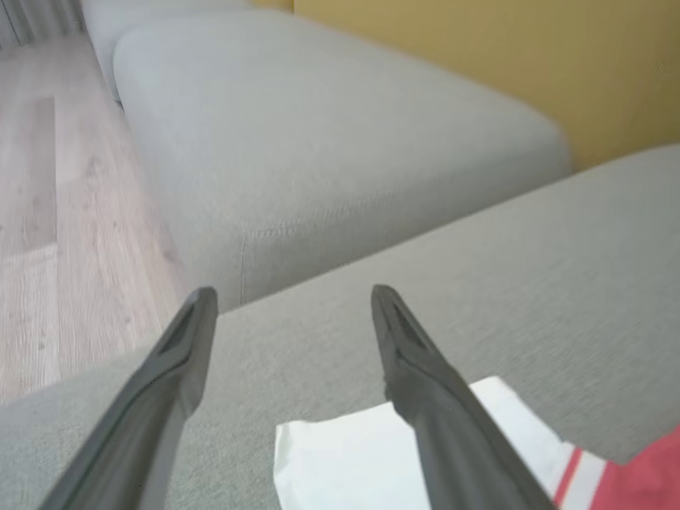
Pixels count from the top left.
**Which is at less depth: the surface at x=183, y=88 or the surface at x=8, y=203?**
surface at x=183, y=88

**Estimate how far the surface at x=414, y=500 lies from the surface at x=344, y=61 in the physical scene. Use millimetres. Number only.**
729

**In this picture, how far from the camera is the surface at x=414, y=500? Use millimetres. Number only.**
180

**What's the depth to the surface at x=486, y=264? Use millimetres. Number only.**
323

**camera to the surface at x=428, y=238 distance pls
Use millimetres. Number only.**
371

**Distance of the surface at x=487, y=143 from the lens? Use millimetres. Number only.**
547

